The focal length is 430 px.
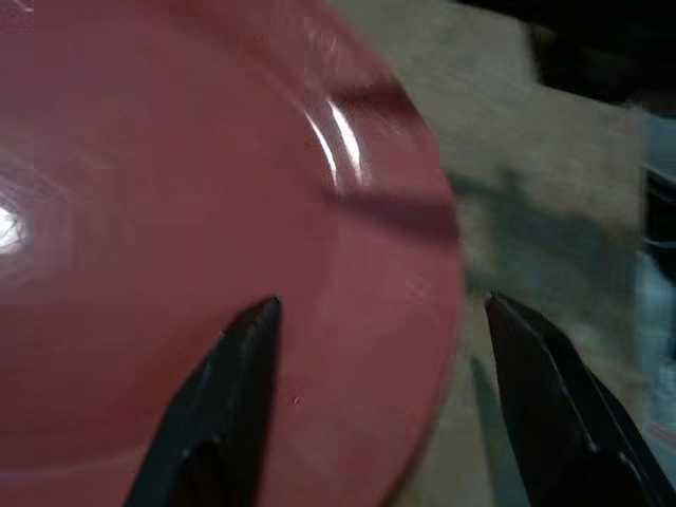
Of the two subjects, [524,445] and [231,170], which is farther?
[231,170]

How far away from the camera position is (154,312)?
105 mm

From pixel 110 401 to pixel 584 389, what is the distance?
95 mm

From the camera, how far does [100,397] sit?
0.093m

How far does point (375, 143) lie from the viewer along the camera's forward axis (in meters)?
0.147

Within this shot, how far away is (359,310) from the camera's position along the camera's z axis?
119 mm

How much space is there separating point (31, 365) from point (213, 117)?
8.5 cm

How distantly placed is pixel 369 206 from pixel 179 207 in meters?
0.057

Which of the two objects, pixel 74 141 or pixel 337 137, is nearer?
pixel 74 141

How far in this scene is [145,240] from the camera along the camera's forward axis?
11.1 cm

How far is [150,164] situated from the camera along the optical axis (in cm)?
12.0

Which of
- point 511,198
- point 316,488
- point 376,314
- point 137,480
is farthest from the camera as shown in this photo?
point 511,198

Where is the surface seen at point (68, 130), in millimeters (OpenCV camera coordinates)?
(-75, -33, 115)

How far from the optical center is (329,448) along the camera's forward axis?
3.75 inches

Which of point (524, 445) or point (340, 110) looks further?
point (340, 110)

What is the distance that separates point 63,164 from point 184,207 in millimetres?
32

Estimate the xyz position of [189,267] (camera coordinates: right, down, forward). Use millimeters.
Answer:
(-41, 4, 112)

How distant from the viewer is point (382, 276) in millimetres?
125

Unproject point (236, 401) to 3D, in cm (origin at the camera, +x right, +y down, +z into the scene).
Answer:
(-1.8, 2.5, 7.2)

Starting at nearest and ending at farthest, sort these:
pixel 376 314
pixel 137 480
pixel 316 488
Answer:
pixel 137 480
pixel 316 488
pixel 376 314

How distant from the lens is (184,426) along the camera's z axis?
2.65 inches

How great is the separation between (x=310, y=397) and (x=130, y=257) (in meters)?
0.057

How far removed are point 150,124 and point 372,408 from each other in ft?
0.330
